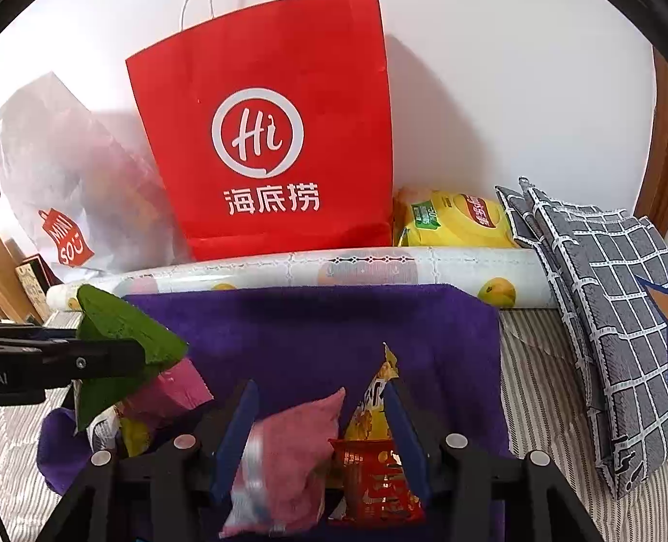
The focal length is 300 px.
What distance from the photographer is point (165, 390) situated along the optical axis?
0.469 ft

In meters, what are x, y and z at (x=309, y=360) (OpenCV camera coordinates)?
(-0.019, 0.069, 0.223)

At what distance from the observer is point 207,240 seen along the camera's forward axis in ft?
1.02

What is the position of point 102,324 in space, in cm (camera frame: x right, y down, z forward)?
(-12.0, 2.4, 11.9)

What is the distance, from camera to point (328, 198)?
261mm

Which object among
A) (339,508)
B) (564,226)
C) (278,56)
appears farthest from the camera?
(564,226)

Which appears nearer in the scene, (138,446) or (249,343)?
(138,446)

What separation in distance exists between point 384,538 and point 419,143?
37.8 centimetres

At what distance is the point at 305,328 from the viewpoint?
0.811 ft

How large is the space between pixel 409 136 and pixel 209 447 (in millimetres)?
355

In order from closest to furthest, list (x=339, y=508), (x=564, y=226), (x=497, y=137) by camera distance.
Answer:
1. (x=339, y=508)
2. (x=564, y=226)
3. (x=497, y=137)

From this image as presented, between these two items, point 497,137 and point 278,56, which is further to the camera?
point 497,137

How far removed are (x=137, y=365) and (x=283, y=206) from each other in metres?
0.19

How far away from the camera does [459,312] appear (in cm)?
21.6

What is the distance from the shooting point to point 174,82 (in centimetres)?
19.7

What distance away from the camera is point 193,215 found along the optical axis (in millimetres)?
290

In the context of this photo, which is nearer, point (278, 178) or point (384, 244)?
point (278, 178)

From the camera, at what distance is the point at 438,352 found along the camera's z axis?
8.30 inches

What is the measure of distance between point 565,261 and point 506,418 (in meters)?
0.13

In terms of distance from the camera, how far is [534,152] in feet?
1.00

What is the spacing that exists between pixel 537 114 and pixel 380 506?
0.42m

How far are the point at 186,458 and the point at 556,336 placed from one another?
300 mm

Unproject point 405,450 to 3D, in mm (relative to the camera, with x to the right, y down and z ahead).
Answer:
(24, 56, 80)
